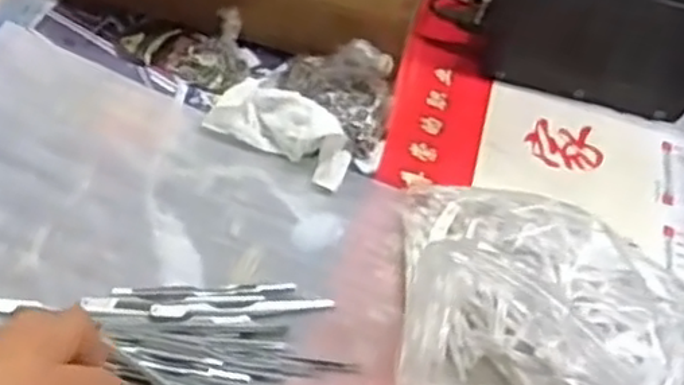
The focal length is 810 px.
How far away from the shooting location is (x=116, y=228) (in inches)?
19.76

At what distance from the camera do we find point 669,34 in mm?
581

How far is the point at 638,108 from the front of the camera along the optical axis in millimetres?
620

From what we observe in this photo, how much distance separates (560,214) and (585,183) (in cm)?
10.1

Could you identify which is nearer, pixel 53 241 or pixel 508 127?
pixel 53 241

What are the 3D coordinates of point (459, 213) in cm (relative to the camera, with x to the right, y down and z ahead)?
(6.9, 1.2, 48.9)

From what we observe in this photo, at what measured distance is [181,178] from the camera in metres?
0.53

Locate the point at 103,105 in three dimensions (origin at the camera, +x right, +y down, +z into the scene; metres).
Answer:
(-0.165, -0.060, 0.550)

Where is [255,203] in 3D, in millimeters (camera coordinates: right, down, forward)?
(-57, 7, 526)

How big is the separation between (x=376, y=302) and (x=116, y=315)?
0.496 feet

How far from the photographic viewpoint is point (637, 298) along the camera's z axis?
1.529ft

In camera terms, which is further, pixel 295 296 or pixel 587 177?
pixel 587 177

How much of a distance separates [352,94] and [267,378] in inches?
8.70

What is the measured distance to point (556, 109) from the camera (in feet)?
2.03

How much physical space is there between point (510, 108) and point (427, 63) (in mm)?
75

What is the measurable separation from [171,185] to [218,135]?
0.161 feet

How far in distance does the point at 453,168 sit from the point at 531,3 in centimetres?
14.3

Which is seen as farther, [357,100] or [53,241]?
[357,100]

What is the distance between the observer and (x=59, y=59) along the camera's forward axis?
0.56 meters

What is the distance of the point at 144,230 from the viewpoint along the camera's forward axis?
0.50 meters

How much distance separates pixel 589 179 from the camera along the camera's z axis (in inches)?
22.82
